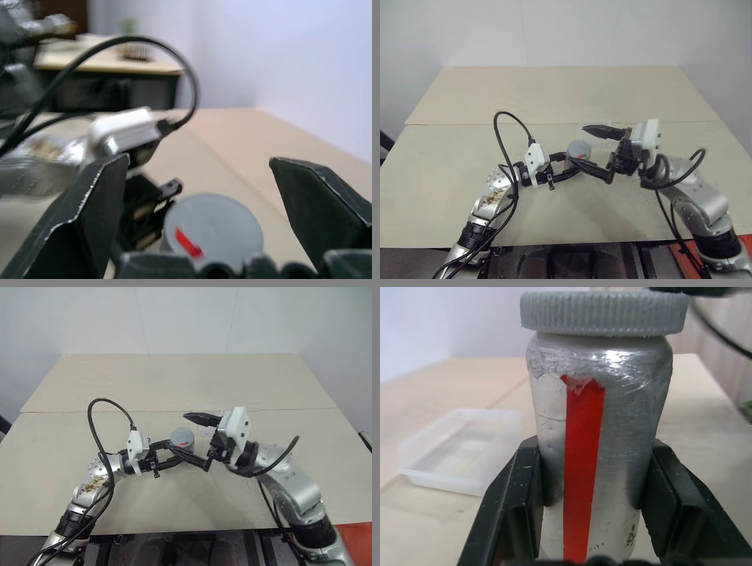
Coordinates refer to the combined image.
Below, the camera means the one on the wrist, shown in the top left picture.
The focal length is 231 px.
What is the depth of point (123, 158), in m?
0.097
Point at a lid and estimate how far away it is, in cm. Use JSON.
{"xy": [212, 223], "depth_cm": 13.2}
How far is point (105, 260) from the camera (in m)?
0.071
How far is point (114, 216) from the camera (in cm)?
8.1
